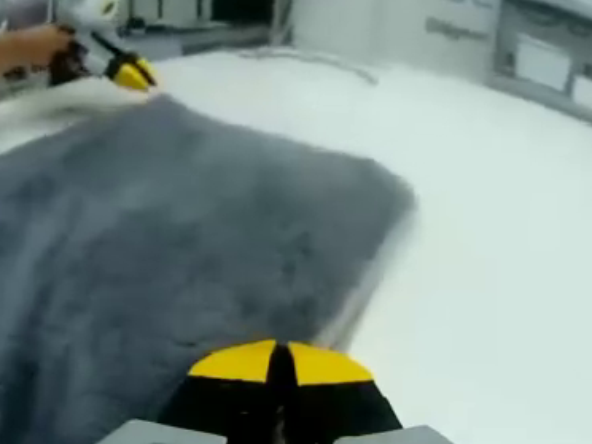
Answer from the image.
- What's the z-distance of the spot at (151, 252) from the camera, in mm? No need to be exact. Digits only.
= 163
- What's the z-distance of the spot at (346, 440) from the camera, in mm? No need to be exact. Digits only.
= 61
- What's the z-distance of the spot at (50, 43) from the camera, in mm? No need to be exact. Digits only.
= 323
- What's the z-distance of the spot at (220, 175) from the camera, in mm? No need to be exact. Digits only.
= 235
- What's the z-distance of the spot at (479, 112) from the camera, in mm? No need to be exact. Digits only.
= 527
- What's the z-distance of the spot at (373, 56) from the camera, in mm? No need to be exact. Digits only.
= 2382
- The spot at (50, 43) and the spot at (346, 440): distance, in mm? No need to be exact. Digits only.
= 520
